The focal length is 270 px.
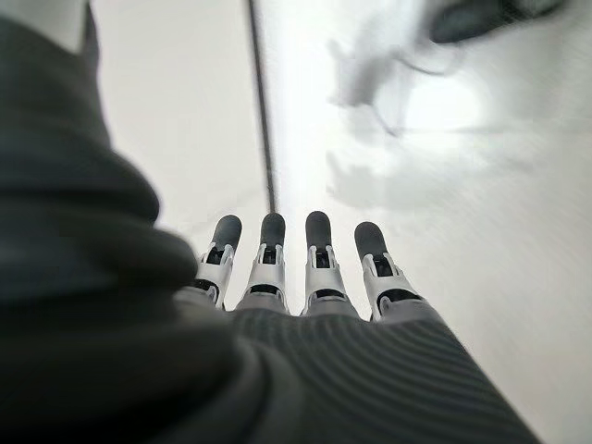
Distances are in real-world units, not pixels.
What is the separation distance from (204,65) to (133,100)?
13.7cm

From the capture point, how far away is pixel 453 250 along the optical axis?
53.1 cm

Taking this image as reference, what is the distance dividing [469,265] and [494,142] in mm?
226

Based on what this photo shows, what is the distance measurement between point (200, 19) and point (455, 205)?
52.2cm

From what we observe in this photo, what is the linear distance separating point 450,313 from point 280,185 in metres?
0.453

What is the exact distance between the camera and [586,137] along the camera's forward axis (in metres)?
0.392

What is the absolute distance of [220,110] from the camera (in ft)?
1.549

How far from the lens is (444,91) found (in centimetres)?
45.4

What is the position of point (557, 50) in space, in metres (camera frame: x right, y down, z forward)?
(0.409, -0.249, 0.378)

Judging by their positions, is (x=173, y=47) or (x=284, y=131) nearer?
(x=173, y=47)

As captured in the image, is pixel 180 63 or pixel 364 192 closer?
pixel 180 63

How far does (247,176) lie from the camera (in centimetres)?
57.1

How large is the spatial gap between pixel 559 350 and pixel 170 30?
2.732ft

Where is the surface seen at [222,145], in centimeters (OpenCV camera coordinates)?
(-8.9, -14.1, 49.3)

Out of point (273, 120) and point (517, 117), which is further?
point (273, 120)

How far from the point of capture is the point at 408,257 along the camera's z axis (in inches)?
22.63

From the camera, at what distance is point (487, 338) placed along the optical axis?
55.8 cm

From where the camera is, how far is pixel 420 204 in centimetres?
53.0

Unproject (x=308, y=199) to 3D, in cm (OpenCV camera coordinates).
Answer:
(8.2, -5.6, 61.9)

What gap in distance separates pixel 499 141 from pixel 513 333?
369 millimetres

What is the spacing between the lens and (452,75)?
1.452ft
